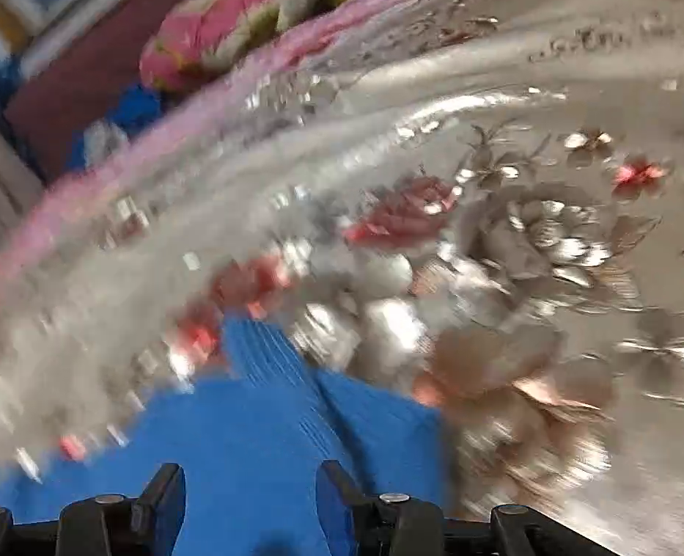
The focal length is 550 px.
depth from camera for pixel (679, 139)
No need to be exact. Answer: 263 mm.
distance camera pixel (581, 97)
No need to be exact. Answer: 340 mm.
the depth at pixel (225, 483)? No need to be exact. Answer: 224 mm.
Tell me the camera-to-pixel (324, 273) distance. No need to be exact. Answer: 331 mm.
